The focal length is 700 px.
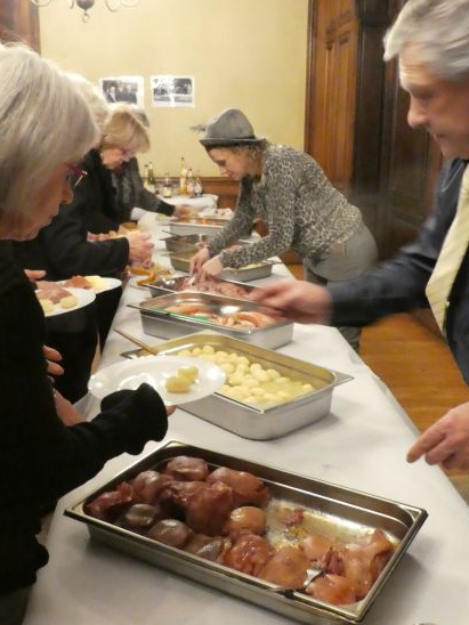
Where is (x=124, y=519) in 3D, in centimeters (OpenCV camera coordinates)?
(-17, 32, 109)

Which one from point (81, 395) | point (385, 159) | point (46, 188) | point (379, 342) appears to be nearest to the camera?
point (46, 188)

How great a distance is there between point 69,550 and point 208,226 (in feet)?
9.56

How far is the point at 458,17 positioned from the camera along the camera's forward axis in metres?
1.16

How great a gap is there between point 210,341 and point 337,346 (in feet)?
1.42

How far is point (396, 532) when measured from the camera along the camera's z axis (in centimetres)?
106

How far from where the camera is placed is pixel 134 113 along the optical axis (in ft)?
10.5

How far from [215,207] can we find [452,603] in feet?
14.3

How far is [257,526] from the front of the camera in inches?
42.6

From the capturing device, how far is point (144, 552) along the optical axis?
3.35ft

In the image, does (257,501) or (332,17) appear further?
(332,17)

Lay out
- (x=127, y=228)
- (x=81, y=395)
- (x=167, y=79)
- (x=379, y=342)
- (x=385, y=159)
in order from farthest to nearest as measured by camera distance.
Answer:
(x=167, y=79)
(x=385, y=159)
(x=379, y=342)
(x=127, y=228)
(x=81, y=395)

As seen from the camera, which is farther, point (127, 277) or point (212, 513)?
point (127, 277)

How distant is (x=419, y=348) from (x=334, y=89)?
279cm

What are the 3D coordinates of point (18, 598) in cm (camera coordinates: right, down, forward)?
(-30, 40, 98)

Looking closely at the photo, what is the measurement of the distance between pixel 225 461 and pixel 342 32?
5250 mm

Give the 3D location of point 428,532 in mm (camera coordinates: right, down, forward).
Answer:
(305, 345, 1132)

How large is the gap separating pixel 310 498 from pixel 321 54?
239 inches

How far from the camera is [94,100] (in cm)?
229

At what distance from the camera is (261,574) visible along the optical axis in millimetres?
966

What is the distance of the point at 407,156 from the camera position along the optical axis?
15.9ft

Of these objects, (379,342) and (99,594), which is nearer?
(99,594)

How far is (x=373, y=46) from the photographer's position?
5249 mm
